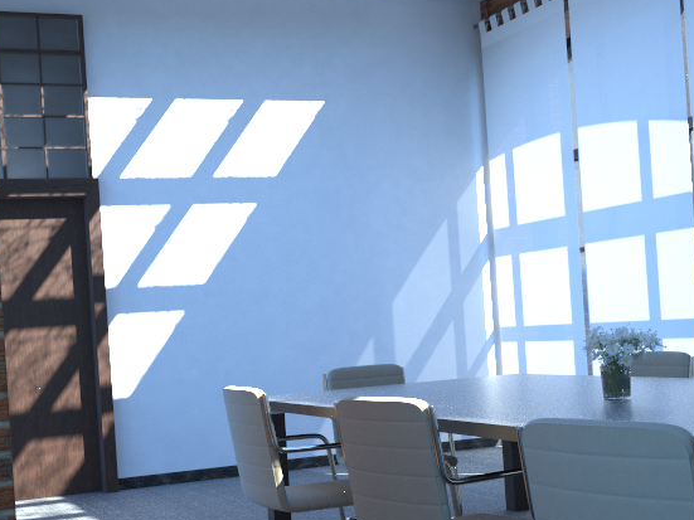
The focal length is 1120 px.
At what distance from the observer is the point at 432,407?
3.70 metres

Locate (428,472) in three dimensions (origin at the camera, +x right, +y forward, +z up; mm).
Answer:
(275, 3731, -715)

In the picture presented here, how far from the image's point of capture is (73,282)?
8.59m

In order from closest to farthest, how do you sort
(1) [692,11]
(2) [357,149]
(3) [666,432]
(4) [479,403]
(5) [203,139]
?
(3) [666,432] → (4) [479,403] → (1) [692,11] → (5) [203,139] → (2) [357,149]

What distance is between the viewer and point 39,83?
8494mm

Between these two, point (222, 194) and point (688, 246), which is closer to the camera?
point (688, 246)

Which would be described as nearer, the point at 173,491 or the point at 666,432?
the point at 666,432

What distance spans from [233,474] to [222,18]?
3727mm

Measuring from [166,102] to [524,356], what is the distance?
370 cm

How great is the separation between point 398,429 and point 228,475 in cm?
538

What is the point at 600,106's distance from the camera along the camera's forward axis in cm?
868

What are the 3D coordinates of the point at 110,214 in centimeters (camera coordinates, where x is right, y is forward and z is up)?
(-186, 870, 36)

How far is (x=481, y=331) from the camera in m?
10.0

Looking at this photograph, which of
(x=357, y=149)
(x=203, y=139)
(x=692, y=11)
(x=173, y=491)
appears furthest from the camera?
(x=357, y=149)

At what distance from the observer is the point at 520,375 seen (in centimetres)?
666

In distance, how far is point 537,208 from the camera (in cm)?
945

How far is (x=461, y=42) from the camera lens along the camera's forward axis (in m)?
10.2

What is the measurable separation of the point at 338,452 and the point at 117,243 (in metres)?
3.02

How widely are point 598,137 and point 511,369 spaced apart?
7.43ft

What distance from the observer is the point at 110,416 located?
8.48 meters

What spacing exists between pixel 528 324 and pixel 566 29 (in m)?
2.49

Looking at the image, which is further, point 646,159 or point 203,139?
point 203,139

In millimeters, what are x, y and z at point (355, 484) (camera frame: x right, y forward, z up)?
(33, 4069, -824)
